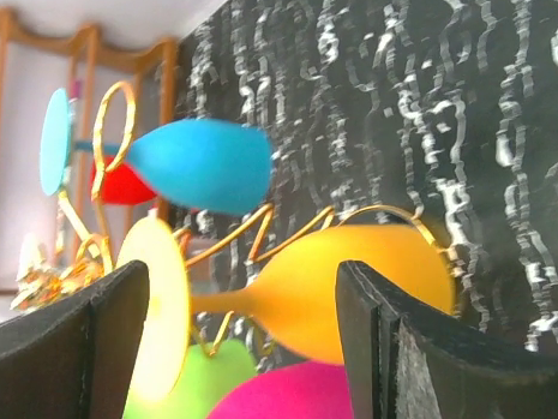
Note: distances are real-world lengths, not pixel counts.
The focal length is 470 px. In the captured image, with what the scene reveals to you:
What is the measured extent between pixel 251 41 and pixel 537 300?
52.1 cm

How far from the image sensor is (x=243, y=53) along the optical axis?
0.715 metres

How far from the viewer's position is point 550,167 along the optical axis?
0.366 metres

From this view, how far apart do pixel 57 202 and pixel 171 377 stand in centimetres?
83.4

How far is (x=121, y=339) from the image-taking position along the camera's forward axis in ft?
0.383

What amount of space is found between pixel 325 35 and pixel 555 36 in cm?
27.0

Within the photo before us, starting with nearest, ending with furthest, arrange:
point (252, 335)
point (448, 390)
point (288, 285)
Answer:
point (448, 390) → point (288, 285) → point (252, 335)

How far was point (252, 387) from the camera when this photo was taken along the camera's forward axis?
300mm

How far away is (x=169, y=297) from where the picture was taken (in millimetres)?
181

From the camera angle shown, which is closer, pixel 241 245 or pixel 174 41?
pixel 241 245

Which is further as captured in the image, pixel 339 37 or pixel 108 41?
pixel 108 41

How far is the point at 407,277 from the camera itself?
249 millimetres

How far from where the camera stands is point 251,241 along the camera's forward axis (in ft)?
2.170

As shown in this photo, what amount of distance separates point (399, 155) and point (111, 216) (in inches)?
26.42

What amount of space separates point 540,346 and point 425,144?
200 millimetres

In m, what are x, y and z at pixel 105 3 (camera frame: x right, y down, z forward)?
(-0.298, -0.353, 0.798)

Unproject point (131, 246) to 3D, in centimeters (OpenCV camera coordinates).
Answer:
(-6.6, 1.7, 21.0)

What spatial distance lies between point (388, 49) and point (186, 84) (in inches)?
18.03

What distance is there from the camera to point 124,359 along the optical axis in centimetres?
11.8

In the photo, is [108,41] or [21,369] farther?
[108,41]

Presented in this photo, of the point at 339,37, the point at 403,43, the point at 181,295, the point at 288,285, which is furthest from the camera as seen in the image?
the point at 339,37

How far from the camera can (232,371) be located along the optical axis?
38.3cm

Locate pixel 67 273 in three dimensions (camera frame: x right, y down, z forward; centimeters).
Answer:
(-12.6, 3.8, 27.8)
